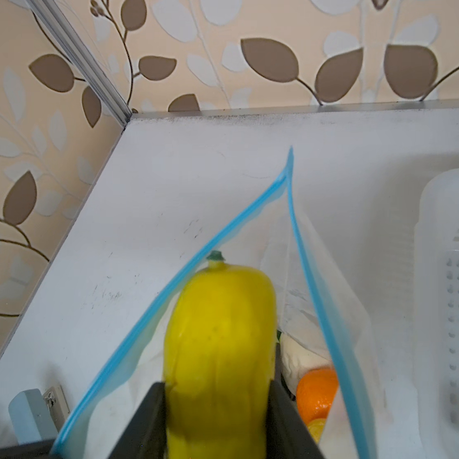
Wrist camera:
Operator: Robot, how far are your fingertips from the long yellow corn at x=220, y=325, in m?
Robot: around 0.031 meters
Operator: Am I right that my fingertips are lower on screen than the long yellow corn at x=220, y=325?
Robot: yes
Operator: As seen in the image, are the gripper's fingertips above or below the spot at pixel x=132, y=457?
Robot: above
